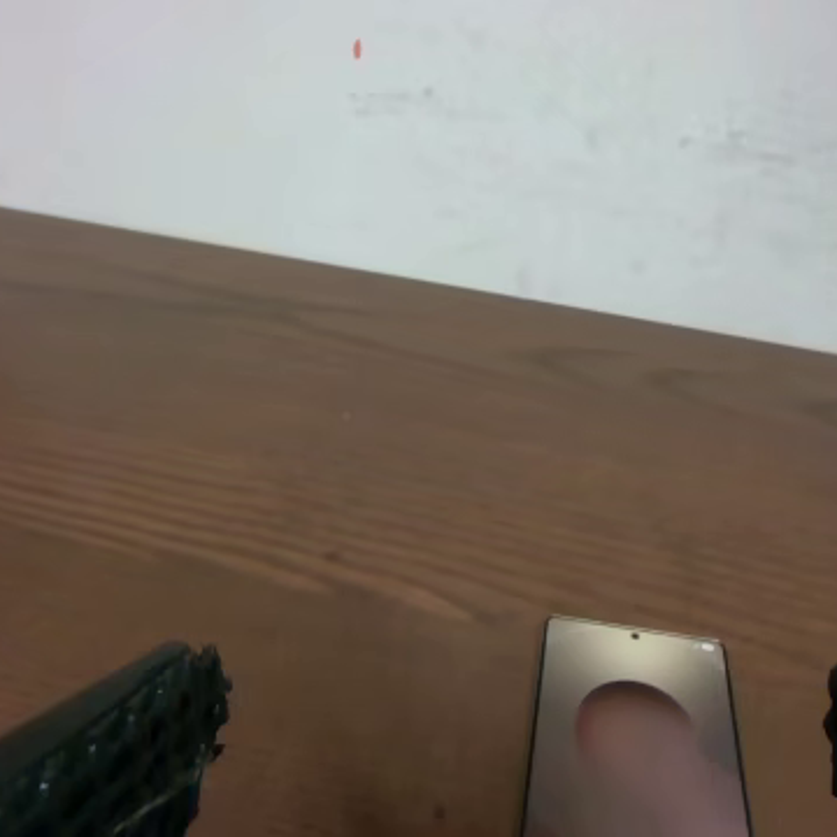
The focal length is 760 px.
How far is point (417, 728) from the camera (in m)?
0.273
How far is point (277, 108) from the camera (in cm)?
56.0
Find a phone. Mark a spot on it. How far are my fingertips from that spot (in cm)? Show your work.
Where the fingertips would meet: pixel (521, 686), depth ≈ 9.5 cm
Phone: pixel (633, 754), depth ≈ 27.3 cm
Ahead = object depth - fingertip depth = 27.3 - 9.5 = 17.8 cm
Right of the fingertips ≈ 3.9 cm
Down from the fingertips ≈ 8.8 cm
Total distance = √(ahead² + right² + down²) = √(17.8² + 3.9² + 8.8²) = 20.2 cm
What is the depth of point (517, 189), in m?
0.573
